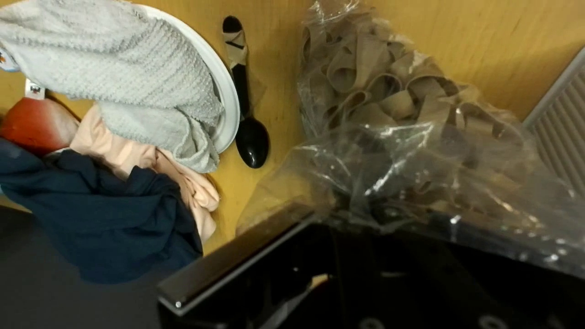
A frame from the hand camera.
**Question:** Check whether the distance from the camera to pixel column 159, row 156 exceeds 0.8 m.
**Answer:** No.

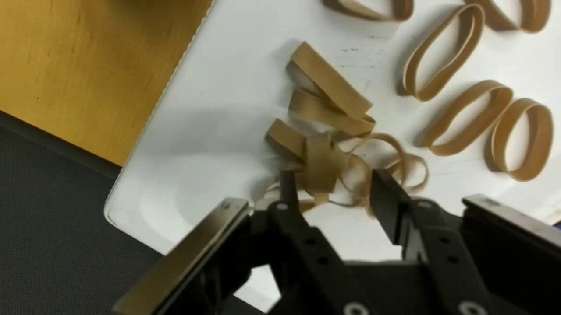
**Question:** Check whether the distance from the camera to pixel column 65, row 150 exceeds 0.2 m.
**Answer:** Yes.

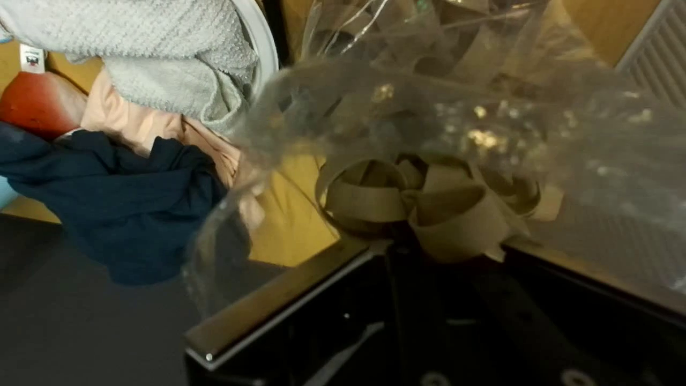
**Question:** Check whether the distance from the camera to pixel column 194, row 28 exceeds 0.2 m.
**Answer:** Yes.

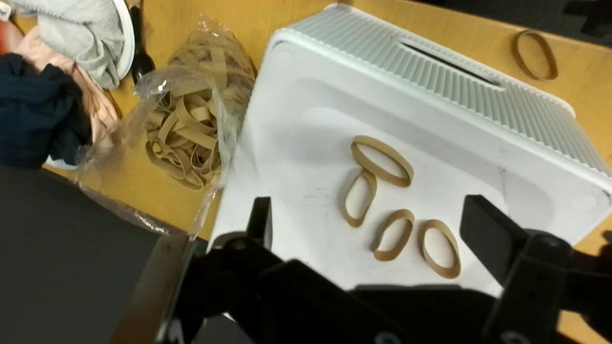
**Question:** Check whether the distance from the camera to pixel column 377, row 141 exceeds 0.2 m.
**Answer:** Yes.

